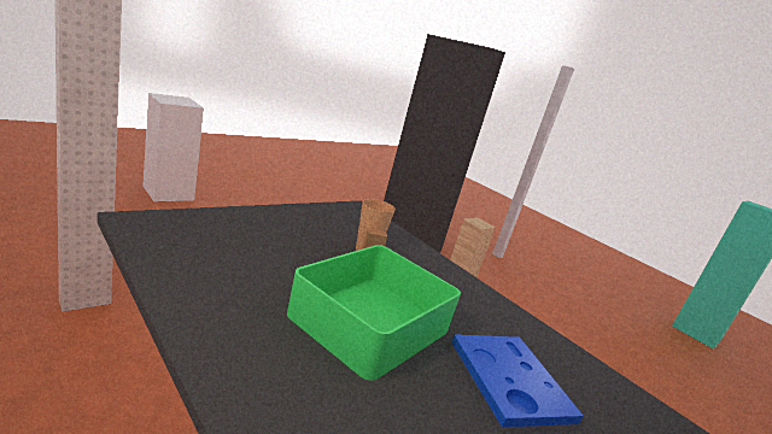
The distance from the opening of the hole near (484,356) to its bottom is 0.4cm.
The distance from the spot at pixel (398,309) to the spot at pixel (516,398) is 28.8cm.
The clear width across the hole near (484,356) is 4.3cm.
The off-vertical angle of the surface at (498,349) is 90°.
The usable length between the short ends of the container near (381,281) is 25.1cm.
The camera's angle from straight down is 70°.
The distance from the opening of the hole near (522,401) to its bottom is 1.4cm.
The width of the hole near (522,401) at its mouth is 5.5cm.
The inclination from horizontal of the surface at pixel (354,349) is 90°.
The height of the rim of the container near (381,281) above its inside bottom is 8.8cm.
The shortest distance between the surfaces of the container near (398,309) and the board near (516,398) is 2.2cm.
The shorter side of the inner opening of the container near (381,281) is 21.4cm.
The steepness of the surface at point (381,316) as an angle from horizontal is 0°.
